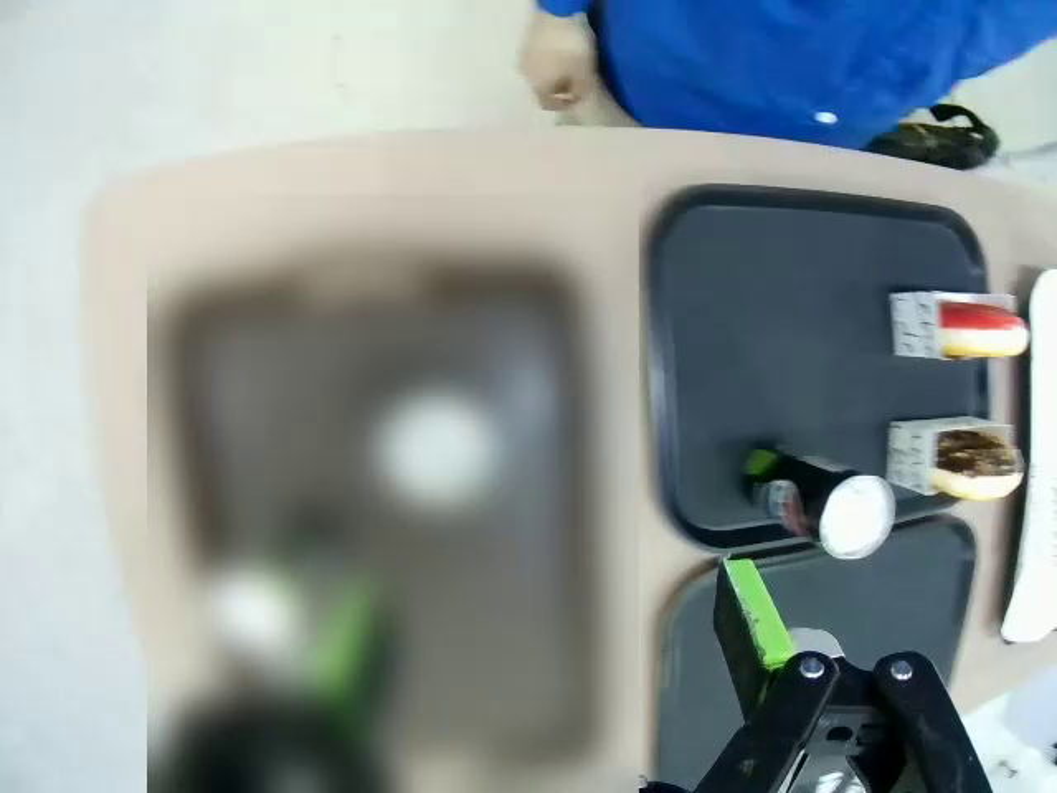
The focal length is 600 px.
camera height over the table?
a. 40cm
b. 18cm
a
